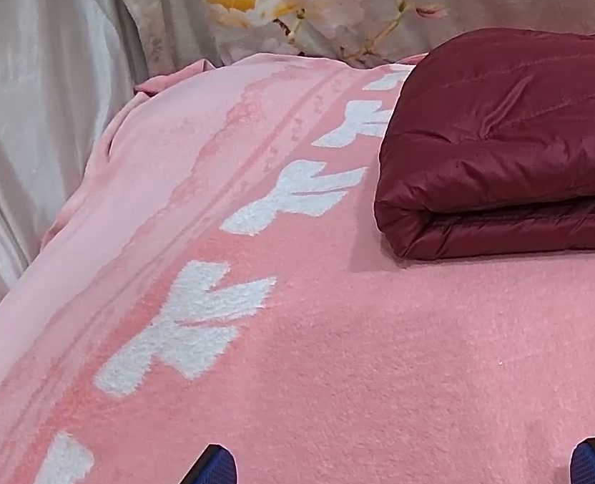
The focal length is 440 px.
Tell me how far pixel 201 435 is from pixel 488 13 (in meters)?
0.61

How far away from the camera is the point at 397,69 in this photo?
614mm

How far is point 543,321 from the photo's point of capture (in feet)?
0.53

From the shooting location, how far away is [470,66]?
0.27m

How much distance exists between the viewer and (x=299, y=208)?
0.33 m

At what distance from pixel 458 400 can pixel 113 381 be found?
18.4 centimetres

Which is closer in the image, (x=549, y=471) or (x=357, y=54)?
(x=549, y=471)

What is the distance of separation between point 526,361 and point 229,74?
58.7 cm

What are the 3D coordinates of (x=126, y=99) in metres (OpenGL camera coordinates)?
(-0.293, 0.243, -0.680)

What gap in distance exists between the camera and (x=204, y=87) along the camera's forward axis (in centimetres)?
59.4

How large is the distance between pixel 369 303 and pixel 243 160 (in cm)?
28.5

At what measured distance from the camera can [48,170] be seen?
561 mm

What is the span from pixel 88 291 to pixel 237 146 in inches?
8.63

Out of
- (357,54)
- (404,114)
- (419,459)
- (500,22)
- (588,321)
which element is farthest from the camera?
(357,54)

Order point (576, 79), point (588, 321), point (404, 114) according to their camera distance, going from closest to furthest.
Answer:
point (588, 321)
point (576, 79)
point (404, 114)

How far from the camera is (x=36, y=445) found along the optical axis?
0.20 metres

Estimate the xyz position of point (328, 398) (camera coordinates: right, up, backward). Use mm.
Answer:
(11, -61, -167)

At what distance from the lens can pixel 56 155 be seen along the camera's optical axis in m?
0.57

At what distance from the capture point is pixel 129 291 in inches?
12.21

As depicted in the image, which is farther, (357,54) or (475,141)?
(357,54)

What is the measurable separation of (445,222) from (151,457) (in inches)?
7.03

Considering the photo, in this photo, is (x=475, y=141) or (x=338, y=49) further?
(x=338, y=49)

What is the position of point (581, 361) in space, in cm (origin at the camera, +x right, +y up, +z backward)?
(10.5, -4.2, -13.6)
